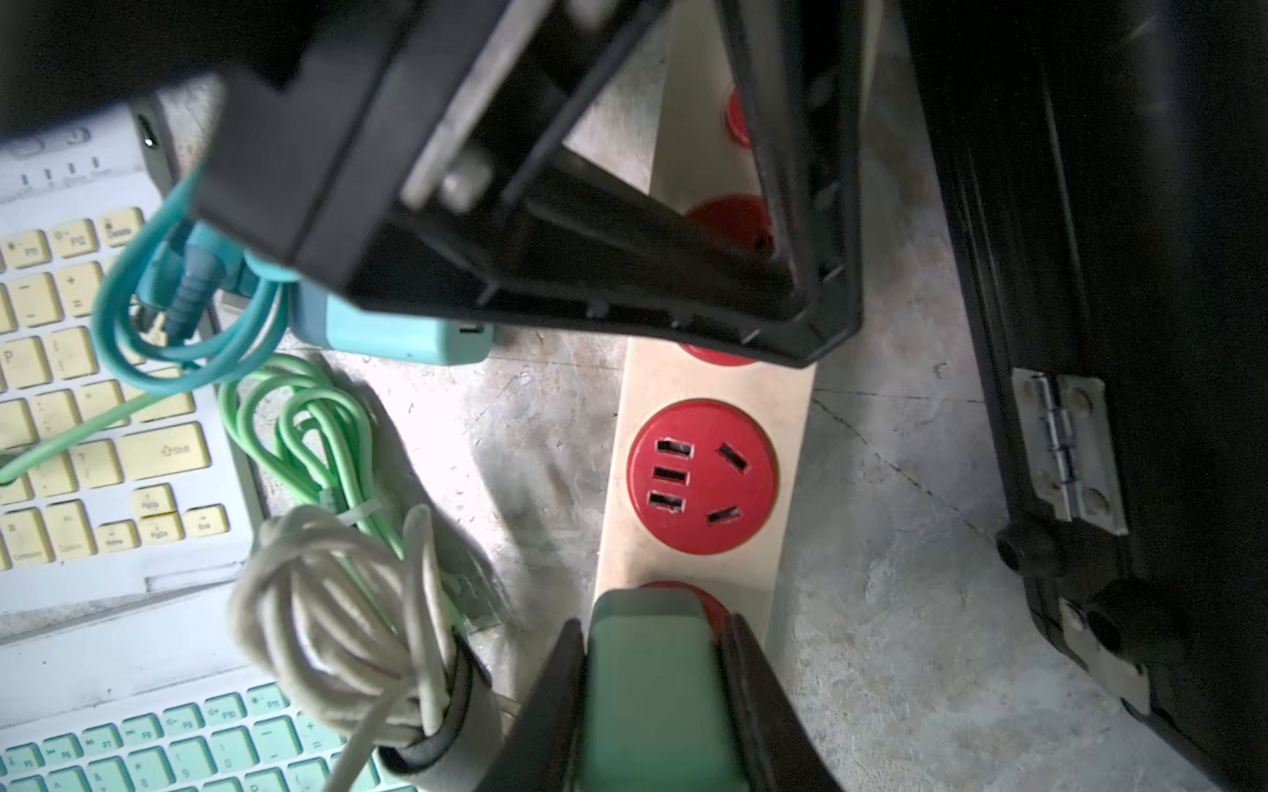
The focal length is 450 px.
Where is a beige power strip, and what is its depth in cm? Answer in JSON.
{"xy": [646, 385], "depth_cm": 10.8}
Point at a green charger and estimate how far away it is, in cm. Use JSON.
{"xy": [653, 692], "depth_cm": 7.7}
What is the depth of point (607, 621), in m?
0.093
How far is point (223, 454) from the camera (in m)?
0.144
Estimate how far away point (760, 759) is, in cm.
6.3
